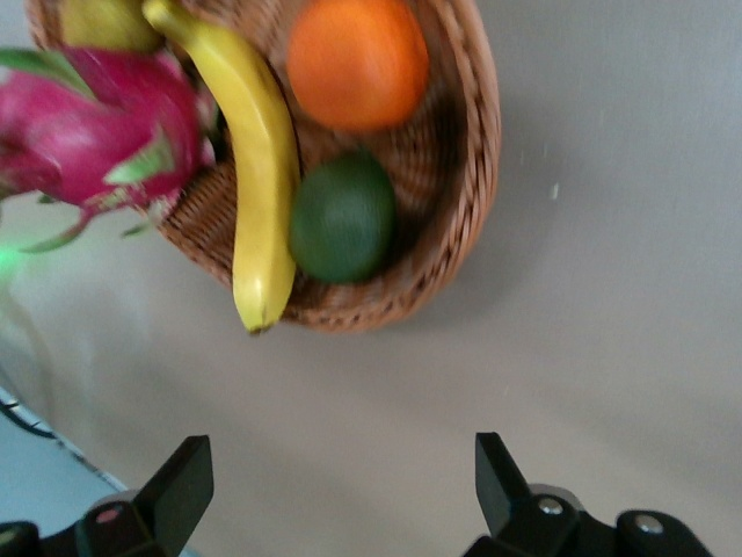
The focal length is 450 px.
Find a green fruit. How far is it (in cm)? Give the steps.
Position in the image: (343, 218)
Edges: (343, 154), (343, 283)
Apparent span = 283 − 154 = 129 px
Actual span ≈ 7.7 cm
Depth = focal length × actual span / apparent span = 450 × 7.7 / 129 = 26.9 cm
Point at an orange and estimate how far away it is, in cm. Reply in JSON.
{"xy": [357, 62], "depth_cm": 20.8}
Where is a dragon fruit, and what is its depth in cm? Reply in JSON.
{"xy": [100, 110], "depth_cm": 24.4}
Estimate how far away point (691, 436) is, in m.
0.29
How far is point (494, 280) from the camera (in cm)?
30.5
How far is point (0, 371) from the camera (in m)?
0.70
